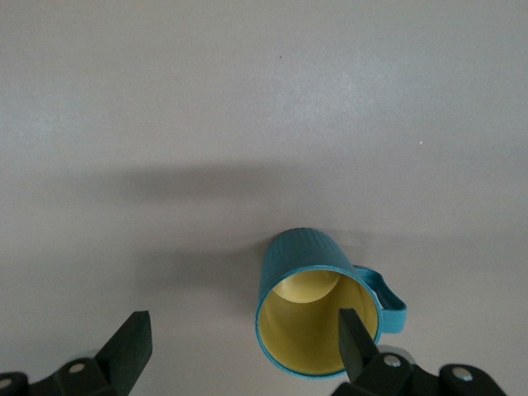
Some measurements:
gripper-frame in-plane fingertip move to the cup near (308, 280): Right: 5 cm, then down: 3 cm.
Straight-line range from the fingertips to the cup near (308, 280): 14 cm.
